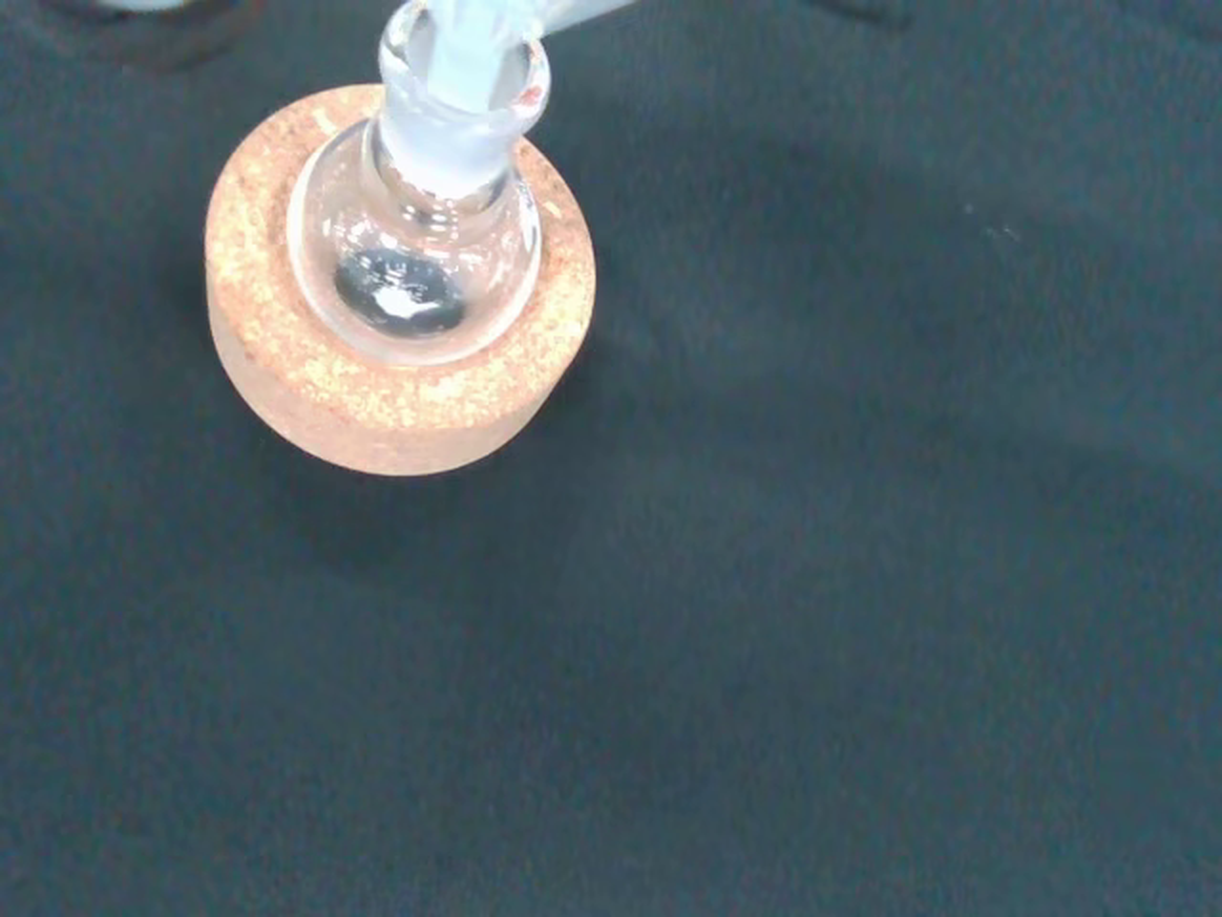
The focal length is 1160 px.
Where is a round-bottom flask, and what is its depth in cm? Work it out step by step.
Location: (413, 218)
Edges: (318, 150), (539, 231)
Apparent span = √((539 - 318)² + (231 - 150)²) = 235 px
Physical span ≈ 4.5 cm
Distance = focal length × physical span / apparent span = 1160 × 4.5 / 235 = 22.2 cm
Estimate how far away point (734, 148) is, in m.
0.307
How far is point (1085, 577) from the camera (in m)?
0.300
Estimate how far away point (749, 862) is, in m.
0.250
